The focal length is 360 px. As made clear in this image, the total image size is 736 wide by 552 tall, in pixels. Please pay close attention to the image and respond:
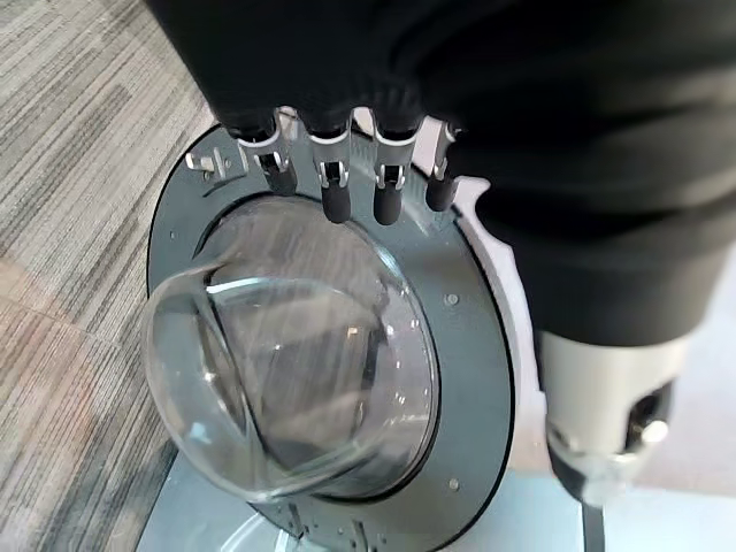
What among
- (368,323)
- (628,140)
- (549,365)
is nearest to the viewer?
(628,140)

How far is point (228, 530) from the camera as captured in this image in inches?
16.29

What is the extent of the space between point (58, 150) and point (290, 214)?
1.457 feet

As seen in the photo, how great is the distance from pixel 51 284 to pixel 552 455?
23.95 inches

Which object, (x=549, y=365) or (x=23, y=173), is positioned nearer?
(x=549, y=365)

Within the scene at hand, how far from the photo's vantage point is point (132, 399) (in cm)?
52.2

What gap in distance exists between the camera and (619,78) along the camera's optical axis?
0.043 m

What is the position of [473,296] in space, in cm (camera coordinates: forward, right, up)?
(22.4, 6.2, 0.0)

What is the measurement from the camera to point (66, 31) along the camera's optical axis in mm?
504

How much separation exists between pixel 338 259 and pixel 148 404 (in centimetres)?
45.8

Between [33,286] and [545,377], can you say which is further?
[33,286]

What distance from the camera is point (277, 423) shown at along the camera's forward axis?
324 mm

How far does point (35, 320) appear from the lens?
0.450 m

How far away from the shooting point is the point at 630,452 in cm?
6.7

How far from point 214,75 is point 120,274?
0.549 meters

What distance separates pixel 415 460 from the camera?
276 mm

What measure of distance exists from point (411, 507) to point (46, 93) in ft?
2.246

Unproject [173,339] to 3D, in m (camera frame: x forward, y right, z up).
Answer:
(0.318, -0.181, -0.039)

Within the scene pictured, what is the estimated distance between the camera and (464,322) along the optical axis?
231 millimetres

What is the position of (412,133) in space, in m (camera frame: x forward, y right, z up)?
(0.159, 0.016, 0.073)

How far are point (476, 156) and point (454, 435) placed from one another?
22.9cm

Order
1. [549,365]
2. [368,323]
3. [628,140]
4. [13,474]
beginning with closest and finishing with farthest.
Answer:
[628,140]
[549,365]
[368,323]
[13,474]
